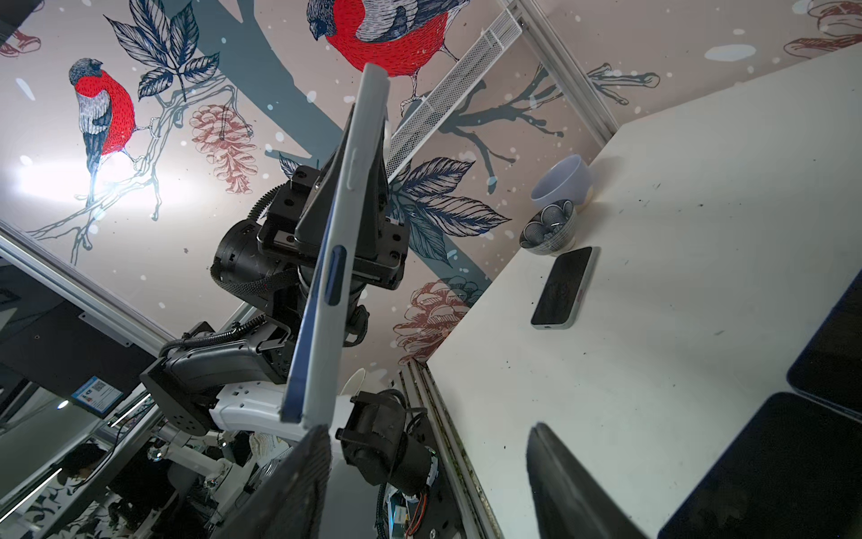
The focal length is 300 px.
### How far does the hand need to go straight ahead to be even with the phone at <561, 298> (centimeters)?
Roughly 33.5cm.

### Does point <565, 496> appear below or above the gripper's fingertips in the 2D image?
In the 2D image, point <565, 496> is below the gripper's fingertips.

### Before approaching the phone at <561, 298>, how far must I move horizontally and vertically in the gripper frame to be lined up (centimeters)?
The gripper should go 21.0cm right and 16.9cm down.

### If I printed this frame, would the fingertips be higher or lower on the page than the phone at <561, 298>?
In the frame, the fingertips appear lower than the phone at <561, 298>.

